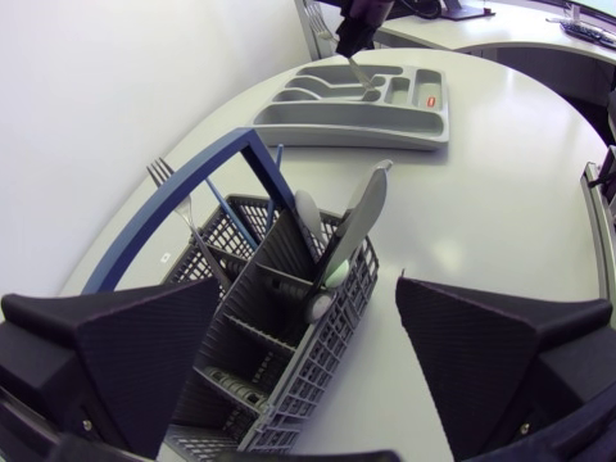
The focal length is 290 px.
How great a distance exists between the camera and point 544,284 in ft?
0.807

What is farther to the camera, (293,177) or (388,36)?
(388,36)

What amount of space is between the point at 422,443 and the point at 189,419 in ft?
0.673

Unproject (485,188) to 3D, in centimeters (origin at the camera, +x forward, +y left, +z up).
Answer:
(35.0, -24.9, 5.6)

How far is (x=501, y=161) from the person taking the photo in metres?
0.371

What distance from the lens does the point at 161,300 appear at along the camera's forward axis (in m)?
0.065

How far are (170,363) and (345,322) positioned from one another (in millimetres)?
174

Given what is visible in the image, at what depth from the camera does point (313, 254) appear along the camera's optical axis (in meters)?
0.296

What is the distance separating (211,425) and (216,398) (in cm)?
3.3

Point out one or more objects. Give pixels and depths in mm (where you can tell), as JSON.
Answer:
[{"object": "fork", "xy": [186, 212], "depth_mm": 266}, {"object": "organizer", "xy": [415, 127]}, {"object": "spoon", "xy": [308, 213], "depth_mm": 238}, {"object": "basket", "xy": [281, 335]}]

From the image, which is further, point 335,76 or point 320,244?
point 335,76

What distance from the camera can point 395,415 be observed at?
224mm

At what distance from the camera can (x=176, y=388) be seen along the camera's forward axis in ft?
0.229

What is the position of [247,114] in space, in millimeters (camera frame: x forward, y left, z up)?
(678, 154, 290)

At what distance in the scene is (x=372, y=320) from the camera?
293mm

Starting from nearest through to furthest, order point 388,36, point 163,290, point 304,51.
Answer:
1. point 163,290
2. point 388,36
3. point 304,51

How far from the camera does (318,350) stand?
0.195 m

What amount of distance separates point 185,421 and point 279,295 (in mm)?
141
